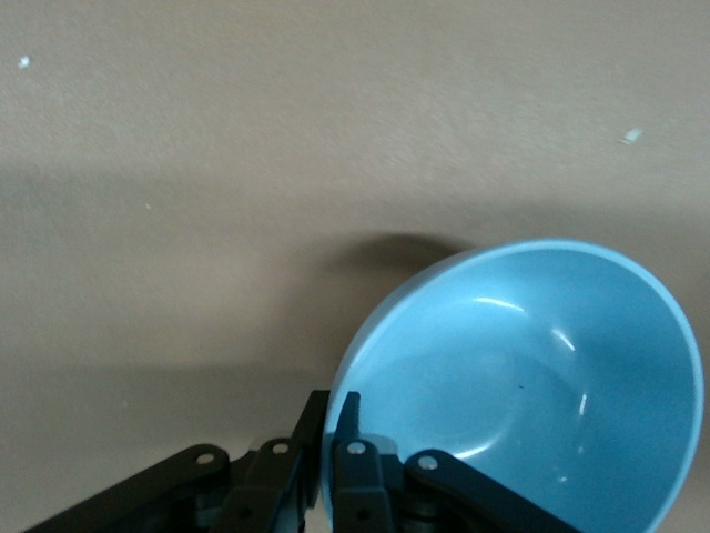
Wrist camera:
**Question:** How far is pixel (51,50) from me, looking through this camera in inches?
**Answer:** 5.2

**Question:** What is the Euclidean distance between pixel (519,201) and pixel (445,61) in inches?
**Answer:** 2.4

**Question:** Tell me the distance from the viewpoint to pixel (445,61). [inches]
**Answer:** 6.2

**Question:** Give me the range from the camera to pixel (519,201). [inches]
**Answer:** 6.8

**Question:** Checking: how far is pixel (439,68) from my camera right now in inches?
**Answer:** 6.2

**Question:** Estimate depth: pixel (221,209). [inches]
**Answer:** 6.0

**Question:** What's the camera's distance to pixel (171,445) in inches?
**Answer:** 6.6

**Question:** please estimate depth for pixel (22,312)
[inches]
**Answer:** 5.8

